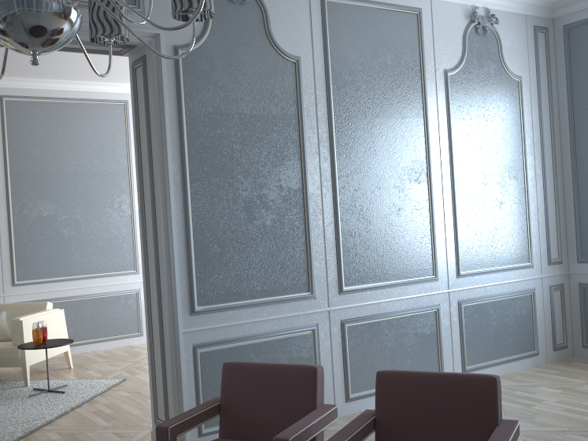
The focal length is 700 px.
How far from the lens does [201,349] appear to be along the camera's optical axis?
374cm

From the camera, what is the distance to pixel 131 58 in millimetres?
3861

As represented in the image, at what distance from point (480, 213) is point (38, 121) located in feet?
14.3

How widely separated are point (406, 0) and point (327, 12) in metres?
0.69

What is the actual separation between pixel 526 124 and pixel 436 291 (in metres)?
1.56

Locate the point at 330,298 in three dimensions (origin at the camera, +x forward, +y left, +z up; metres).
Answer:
(4.24, -0.22, -0.48)

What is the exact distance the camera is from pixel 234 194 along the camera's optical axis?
389cm

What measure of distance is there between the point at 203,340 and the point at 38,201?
3763 millimetres

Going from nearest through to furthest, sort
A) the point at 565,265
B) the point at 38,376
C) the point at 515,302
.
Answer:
1. the point at 515,302
2. the point at 565,265
3. the point at 38,376

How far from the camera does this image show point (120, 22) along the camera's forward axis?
5.84 ft

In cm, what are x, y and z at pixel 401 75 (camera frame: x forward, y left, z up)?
(463, -71, 96)

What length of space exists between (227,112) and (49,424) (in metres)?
2.33

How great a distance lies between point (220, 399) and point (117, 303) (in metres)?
4.51

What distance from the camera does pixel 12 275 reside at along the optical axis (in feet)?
21.8

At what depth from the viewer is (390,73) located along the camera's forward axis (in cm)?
457

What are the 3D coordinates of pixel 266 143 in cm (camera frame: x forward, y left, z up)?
(402, 16, 44)

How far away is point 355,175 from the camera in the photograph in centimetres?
438

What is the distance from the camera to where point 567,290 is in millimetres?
5545

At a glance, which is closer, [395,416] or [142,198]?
[395,416]

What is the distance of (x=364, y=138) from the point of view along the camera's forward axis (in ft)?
14.5

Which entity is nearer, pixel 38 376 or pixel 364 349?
pixel 364 349

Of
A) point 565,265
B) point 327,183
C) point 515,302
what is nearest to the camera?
point 327,183
